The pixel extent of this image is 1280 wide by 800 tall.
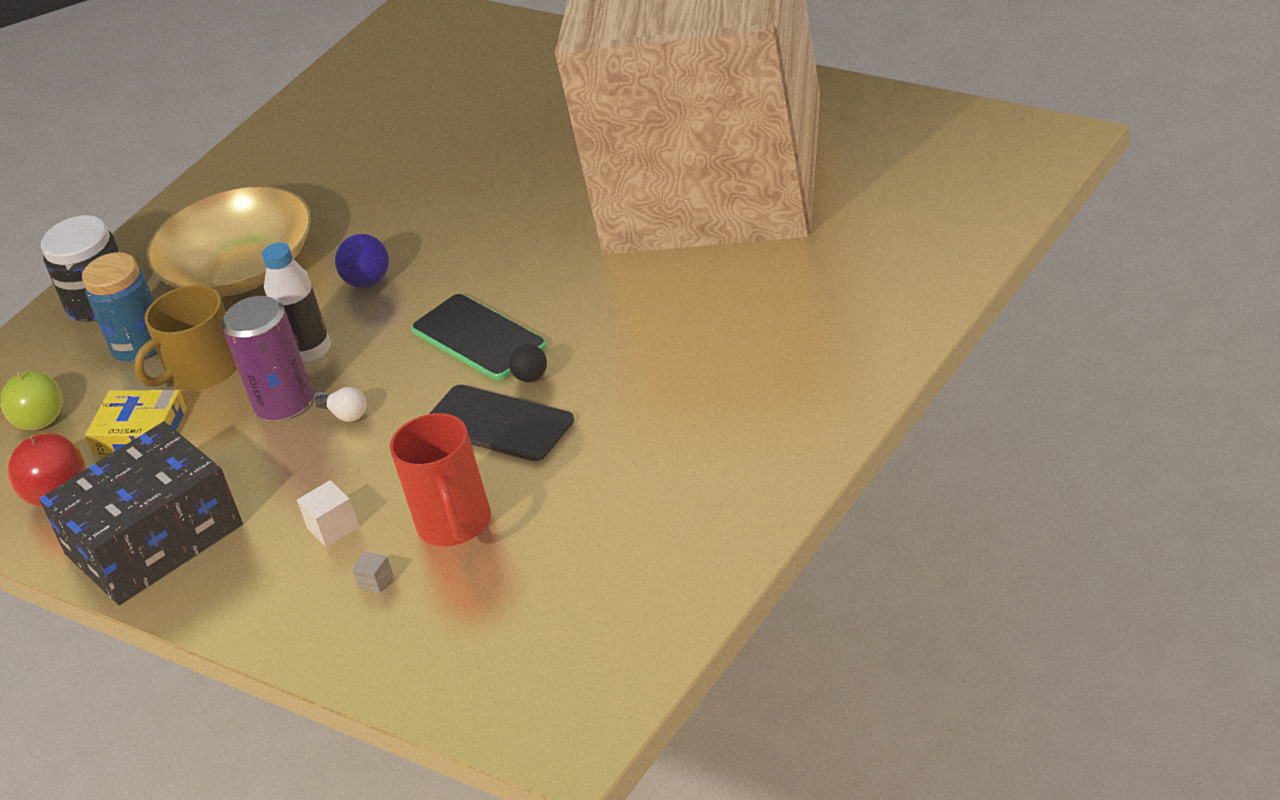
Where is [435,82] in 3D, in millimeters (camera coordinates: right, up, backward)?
(-255, 395, -2924)

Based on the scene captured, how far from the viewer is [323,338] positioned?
252.7cm

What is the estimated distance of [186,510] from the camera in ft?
7.505

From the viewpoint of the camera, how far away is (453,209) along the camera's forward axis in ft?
8.866

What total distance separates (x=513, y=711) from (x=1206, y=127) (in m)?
2.096

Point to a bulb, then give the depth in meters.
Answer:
(342, 403), 2.414 meters

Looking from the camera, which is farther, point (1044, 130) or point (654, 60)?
point (1044, 130)

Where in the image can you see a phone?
(475, 334)

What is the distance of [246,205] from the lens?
2732 mm

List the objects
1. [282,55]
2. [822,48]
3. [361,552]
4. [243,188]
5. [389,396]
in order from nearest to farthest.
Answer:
[361,552] → [389,396] → [243,188] → [822,48] → [282,55]

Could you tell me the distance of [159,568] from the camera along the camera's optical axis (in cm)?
229.6

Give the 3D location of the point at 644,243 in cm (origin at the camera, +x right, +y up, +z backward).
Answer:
(0.5, 17.1, -256.8)

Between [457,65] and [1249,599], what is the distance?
1.209 m

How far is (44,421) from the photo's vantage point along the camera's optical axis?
8.203ft

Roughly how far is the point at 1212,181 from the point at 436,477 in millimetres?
1856

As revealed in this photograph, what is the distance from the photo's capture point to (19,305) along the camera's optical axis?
156.98 inches

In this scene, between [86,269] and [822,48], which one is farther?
[822,48]

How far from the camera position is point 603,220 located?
100.50 inches

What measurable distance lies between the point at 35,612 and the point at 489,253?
1.134 metres
